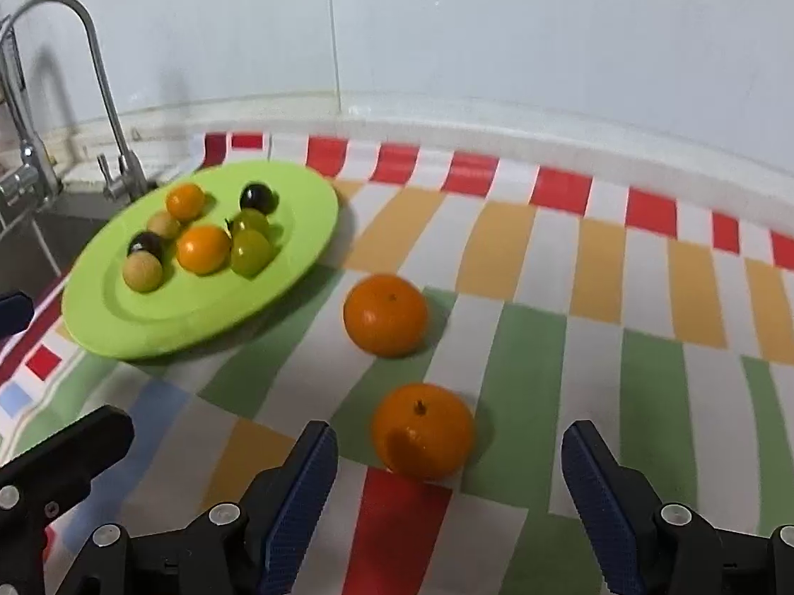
**Question:** Let's figure out how wide the orange fruit @ (386, 311) is.
**Answer:** approximately 41 millimeters

**Question:** How far away from the viewer does the green plate sit?
**Answer:** approximately 215 millimeters

**Question:** the dark fruit @ (257, 196) vs the orange fruit @ (386, 311), which is further away
**Answer:** the dark fruit

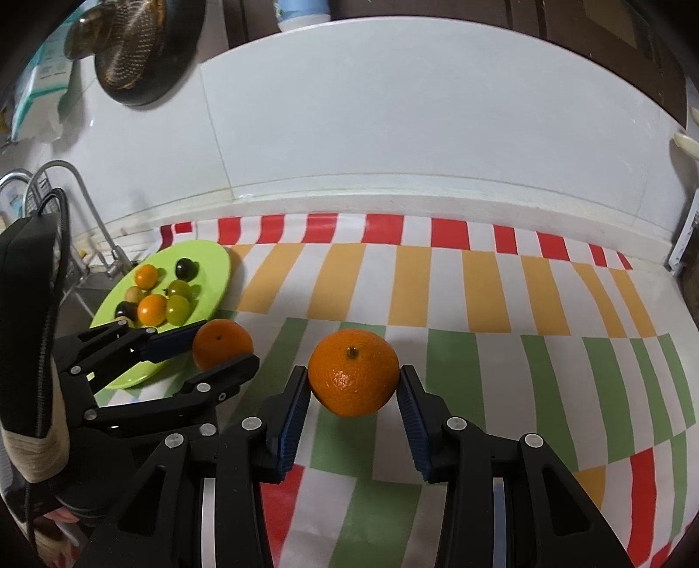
**Question:** How far away from the viewer does the striped cloth sit?
**Answer:** approximately 185 millimeters

**Question:** the green plate vs the orange fruit @ (353, 367), which is further away
**Answer:** the green plate

